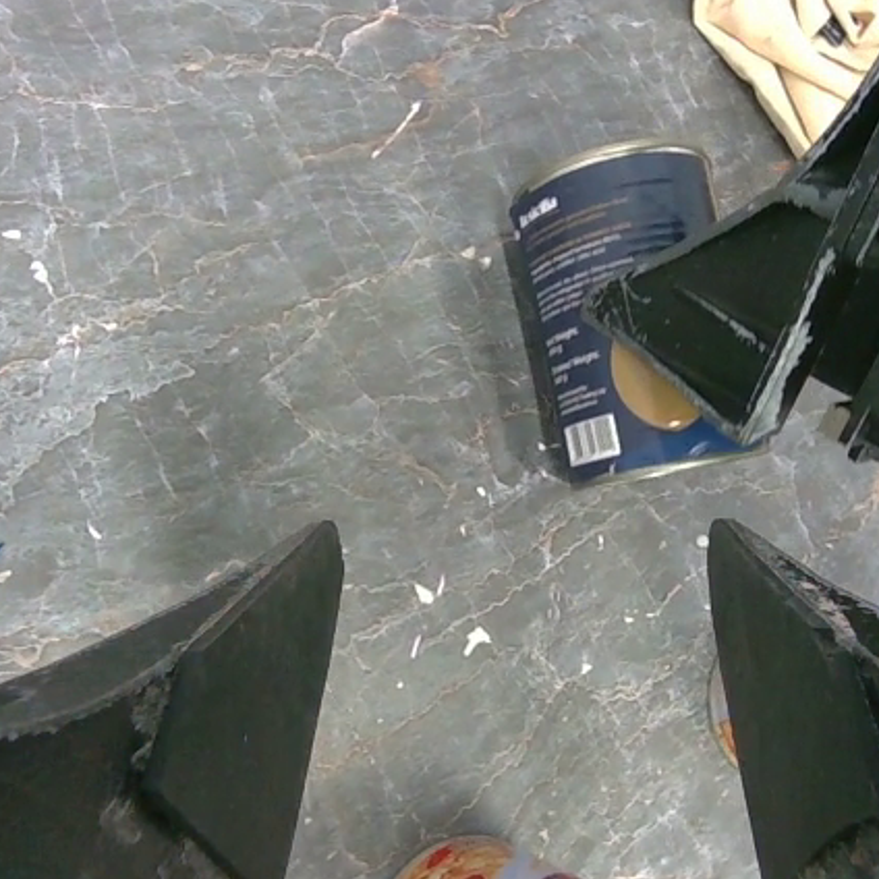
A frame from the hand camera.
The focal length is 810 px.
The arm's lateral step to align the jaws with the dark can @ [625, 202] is 3.3 cm to the right.
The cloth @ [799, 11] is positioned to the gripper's right.
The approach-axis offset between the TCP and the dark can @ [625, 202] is 14.2 cm.
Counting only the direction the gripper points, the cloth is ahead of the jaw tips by 34.0 cm.
